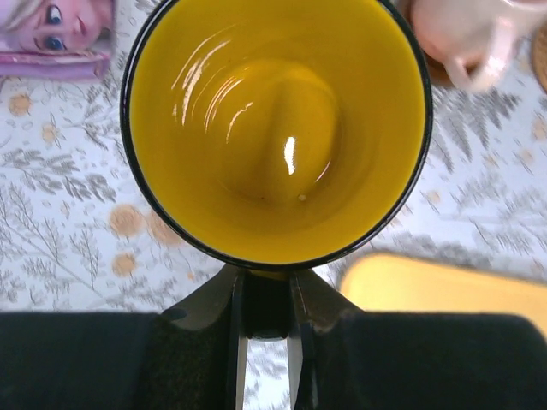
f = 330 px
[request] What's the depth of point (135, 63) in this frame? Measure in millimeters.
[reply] Point (135, 63) sits about 90mm away.
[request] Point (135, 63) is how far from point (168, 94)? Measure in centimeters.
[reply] Around 1.7cm.
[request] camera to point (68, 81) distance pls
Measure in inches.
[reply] Close to 11.7in.
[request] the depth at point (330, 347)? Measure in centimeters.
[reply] Its depth is about 4.4cm.
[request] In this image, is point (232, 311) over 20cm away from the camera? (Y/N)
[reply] N
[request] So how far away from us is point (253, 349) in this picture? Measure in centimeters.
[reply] Maybe 28.6cm.
